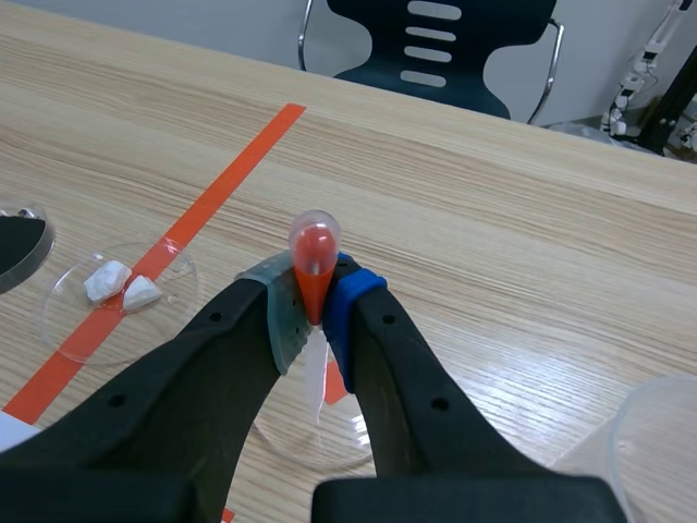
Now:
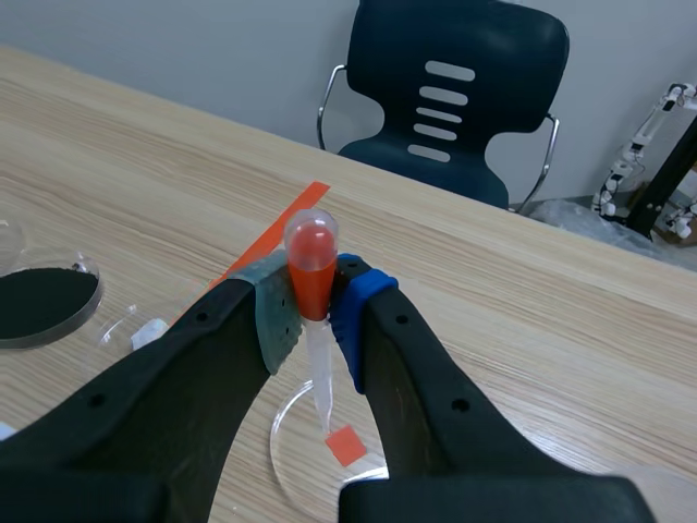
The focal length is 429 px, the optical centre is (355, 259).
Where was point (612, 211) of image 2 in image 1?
[622, 131]
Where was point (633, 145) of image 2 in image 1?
[645, 54]
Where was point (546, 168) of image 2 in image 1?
[550, 81]
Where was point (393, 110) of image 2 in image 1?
[381, 33]
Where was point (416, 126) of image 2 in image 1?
[407, 50]
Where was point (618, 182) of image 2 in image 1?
[628, 98]
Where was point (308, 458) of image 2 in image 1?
[289, 398]
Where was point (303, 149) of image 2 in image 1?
[276, 70]
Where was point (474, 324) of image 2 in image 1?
[472, 242]
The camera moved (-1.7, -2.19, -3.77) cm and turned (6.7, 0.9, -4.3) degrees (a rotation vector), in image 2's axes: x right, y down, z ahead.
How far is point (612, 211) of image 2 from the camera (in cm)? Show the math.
In image 1: (622, 131)
Lens distortion: small
Corrected for the turn = (622, 131) rotated by (-6.7, -0.9, 4.3) degrees = (613, 204)
Shift in y = 204 - 211 = -7 px, too small to triangulate
Depth by eye ≈ 144.3 cm
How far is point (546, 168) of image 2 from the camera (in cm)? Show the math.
In image 1: (550, 81)
Lens distortion: small
Corrected for the turn = (550, 81) rotated by (-6.7, -0.9, 4.3) degrees = (545, 152)
Shift in y = 152 - 168 = -16 px
Pixels from centre = 152 - 259 = -107 px
Depth = (focal length * move down - pixels from centre * move ahead) / shift = (429 * (-2.19) - (-107) * (-3.77)) / (-16) = (-939.51 - 403.39) / (-16) = -1342.9 / (-16) = 83.9 cm
